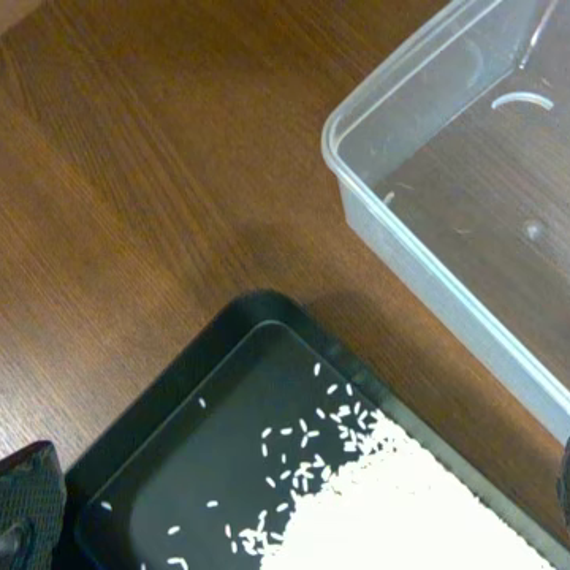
lateral move to align with the shallow black tray at pixel (174, 458): Left by 7.9 centimetres.
fingers to the shallow black tray at pixel (174, 458) forward along the gripper's axis: 14.5 centimetres.
